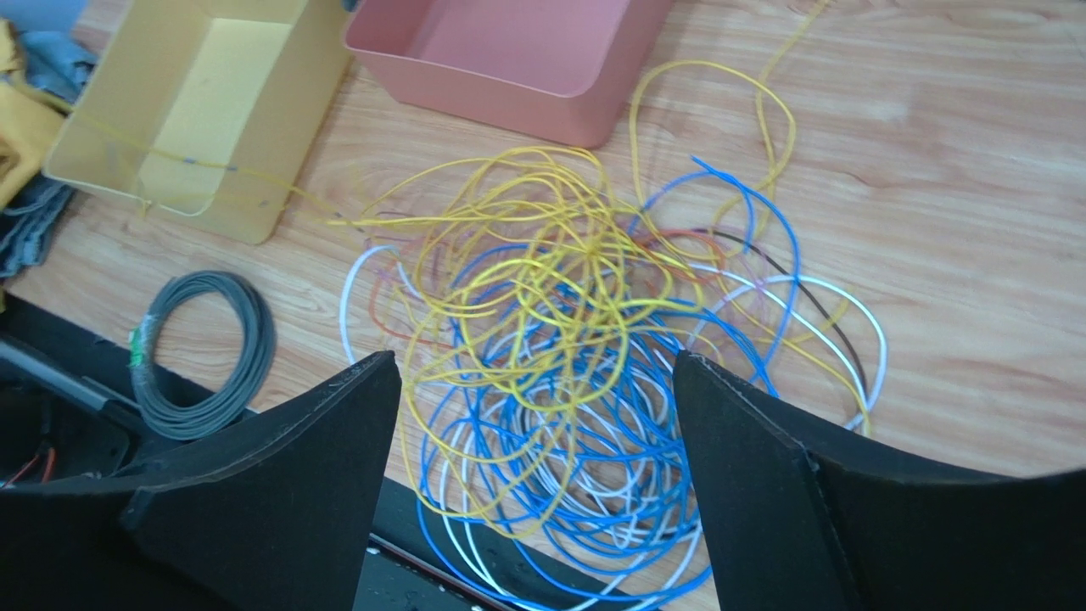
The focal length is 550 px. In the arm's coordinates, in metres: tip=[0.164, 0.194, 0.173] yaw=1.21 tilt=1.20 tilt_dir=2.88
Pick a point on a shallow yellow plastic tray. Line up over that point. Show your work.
Shallow yellow plastic tray: pixel (295, 159)
Going straight down, the gripper lands at: (617, 421)
Gap right in the image ≈ -0.228 m
Gap up in the image ≈ 0.197 m
Image right, in the arm's axes = (cos(yaw), sin(yaw)) = (cos(1.21), sin(1.21)) = (0.353, 0.936)
Image up, in the arm's axes = (-sin(yaw), cos(yaw)) = (-0.936, 0.353)
Move = gap right × image right + gap up × image up = -0.228 × (0.353, 0.936) + 0.197 × (-0.936, 0.353) = (-0.265, -0.144) m
Target = tip + move = (0.164, 0.194) + (-0.265, -0.144) = (-0.101, 0.050) m
Distance to move = √((-0.265)² + (-0.144)²) = 0.302 m
Already lined up (within 0.02 m)? 0.302 ≥ 0.02, so no
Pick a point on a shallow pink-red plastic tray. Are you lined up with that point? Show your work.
Shallow pink-red plastic tray: pixel (535, 117)
Going straight down, the gripper lands at: (617, 421)
Gap right in the image ≈ -0.037 m
Gap up in the image ≈ 0.180 m
Image right, in the arm's axes = (cos(yaw), sin(yaw)) = (cos(1.21), sin(1.21)) = (0.353, 0.936)
Image up, in the arm's axes = (-sin(yaw), cos(yaw)) = (-0.936, 0.353)
Move = gap right × image right + gap up × image up = -0.037 × (0.353, 0.936) + 0.180 × (-0.936, 0.353) = (-0.182, 0.029) m
Target = tip + move = (0.164, 0.194) + (-0.182, 0.029) = (-0.018, 0.223) m
Distance to move = √((-0.182)² + 0.029²) = 0.184 m
Lined up (within 0.02 m)? 0.184 ≥ 0.02, so no
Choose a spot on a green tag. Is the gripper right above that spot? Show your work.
Green tag: pixel (137, 346)
Going straight down, the gripper lands at: (617, 421)
Gap right in the image ≈ -0.354 m
Gap up in the image ≈ 0.064 m
Image right, in the arm's axes = (cos(yaw), sin(yaw)) = (cos(1.21), sin(1.21)) = (0.353, 0.936)
Image up, in the arm's axes = (-sin(yaw), cos(yaw)) = (-0.936, 0.353)
Move = gap right × image right + gap up × image up = -0.354 × (0.353, 0.936) + 0.064 × (-0.936, 0.353) = (-0.185, -0.309) m
Target = tip + move = (0.164, 0.194) + (-0.185, -0.309) = (-0.021, -0.115) m
Distance to move = √((-0.185)² + (-0.309)²) = 0.360 m
Lined up (within 0.02 m)? 0.360 ≥ 0.02, so no
